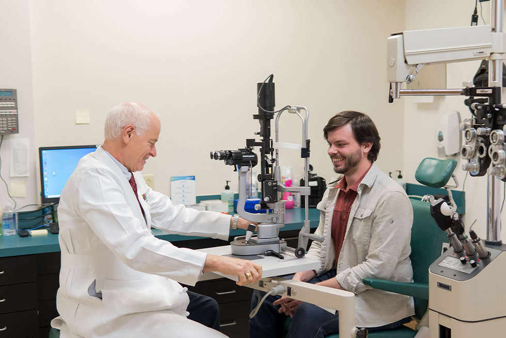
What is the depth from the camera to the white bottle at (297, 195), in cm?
375.8
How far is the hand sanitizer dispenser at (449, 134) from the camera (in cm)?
356.1
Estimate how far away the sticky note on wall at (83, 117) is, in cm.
323.6
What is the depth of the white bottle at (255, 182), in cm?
365.2
